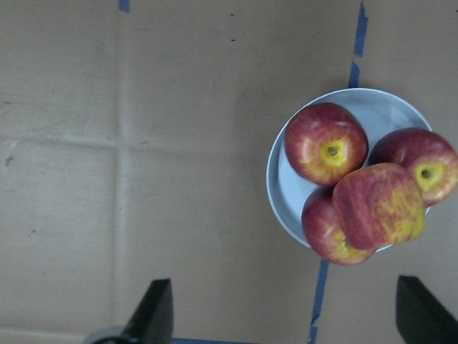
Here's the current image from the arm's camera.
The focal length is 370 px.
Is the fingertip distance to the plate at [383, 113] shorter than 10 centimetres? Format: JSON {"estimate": false}
